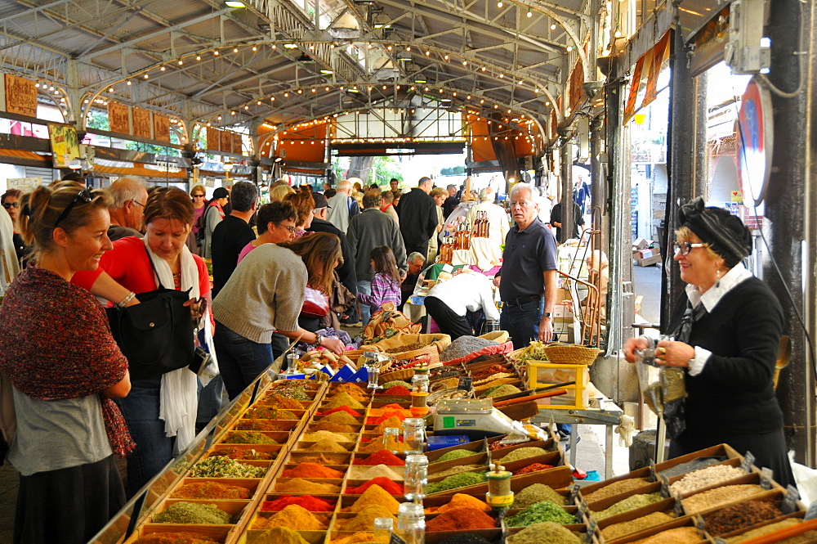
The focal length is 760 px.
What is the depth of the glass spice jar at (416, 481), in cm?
240.0
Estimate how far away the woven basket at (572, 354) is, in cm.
349.4
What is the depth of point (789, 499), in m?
1.929
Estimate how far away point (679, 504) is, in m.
2.055
